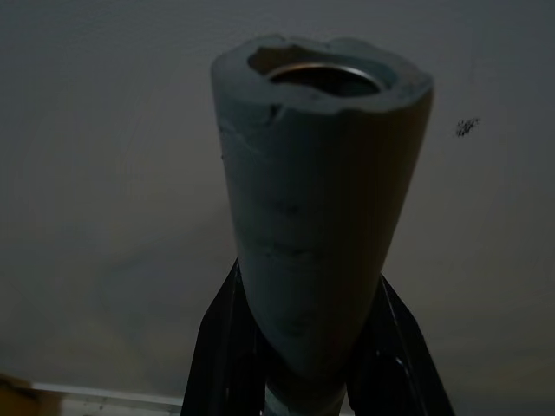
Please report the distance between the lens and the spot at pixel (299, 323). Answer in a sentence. From the viewpoint of this photo, the spot at pixel (299, 323) is 6.0 centimetres away.
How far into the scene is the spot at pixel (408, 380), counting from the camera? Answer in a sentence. The spot at pixel (408, 380) is at a depth of 6.1 centimetres.
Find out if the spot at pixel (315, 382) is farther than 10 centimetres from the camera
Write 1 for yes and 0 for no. 0
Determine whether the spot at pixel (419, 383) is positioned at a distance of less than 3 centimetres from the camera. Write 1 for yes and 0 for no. 0
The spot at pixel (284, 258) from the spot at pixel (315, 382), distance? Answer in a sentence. The Euclidean distance from the spot at pixel (284, 258) to the spot at pixel (315, 382) measures 3.3 centimetres.
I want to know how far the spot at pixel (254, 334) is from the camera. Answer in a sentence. Seen from the camera, the spot at pixel (254, 334) lies at a depth of 6.4 centimetres.
